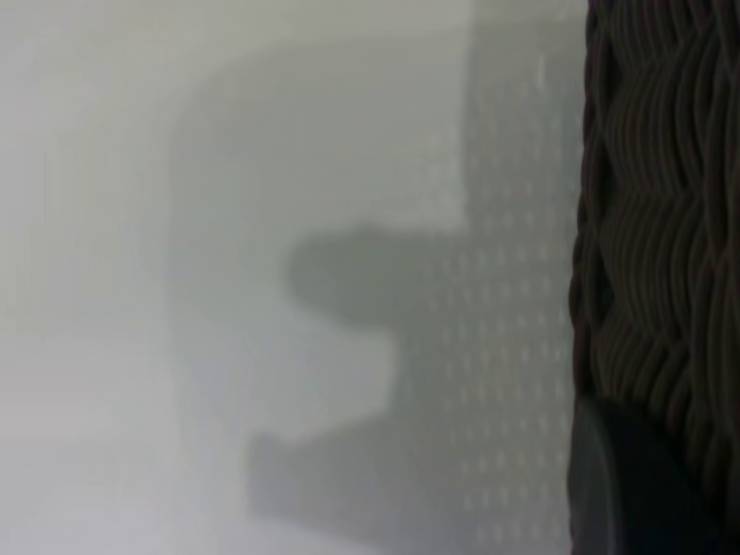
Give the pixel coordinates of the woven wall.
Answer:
[653, 231]

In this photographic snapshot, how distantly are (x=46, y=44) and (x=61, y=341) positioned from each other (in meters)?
0.109

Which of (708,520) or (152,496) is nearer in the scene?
(708,520)

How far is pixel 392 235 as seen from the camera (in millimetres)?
245

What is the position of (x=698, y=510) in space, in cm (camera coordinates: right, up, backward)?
(4.2, -2.9, -9.3)

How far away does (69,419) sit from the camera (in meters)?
0.251

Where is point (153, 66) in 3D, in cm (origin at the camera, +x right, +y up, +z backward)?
(-8.1, 7.9, -25.6)

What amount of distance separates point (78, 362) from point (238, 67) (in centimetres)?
11.9

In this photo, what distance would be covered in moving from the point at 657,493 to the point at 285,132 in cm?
18.9

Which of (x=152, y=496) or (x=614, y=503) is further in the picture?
(x=152, y=496)

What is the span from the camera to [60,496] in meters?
0.250

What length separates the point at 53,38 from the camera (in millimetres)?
261

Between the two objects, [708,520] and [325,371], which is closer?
[708,520]

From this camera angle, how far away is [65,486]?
25.0cm

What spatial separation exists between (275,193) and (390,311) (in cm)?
5.8

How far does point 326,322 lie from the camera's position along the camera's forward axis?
24.5 centimetres

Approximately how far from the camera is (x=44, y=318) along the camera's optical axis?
25.4cm

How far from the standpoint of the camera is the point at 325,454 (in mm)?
243
